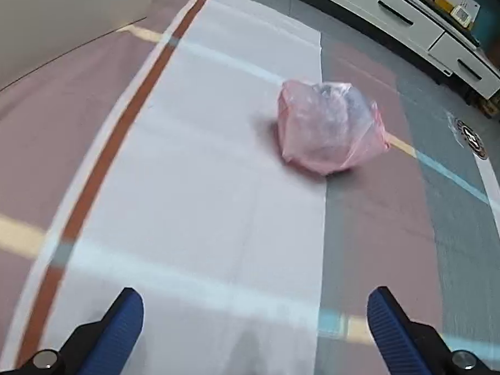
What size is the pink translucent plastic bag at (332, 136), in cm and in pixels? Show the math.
True size ~ 6.2 cm
Edges: (331, 173), (334, 83)
Size in pixels = sqrt((334 - 331)**2 + (173 - 83)**2) = 90 px
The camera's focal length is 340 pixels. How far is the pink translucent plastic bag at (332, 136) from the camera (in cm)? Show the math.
Distance from the camera = focal length * true size / size in pixels = 340 * 6.2 / 90 = 23.4 cm
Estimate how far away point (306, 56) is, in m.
0.35
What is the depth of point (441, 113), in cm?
44.7
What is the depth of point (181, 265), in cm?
17.7
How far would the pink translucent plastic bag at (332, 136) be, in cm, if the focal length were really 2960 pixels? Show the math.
Distance from the camera = focal length * true size / size in pixels = 2960 * 6.2 / 90 = 203.9 cm
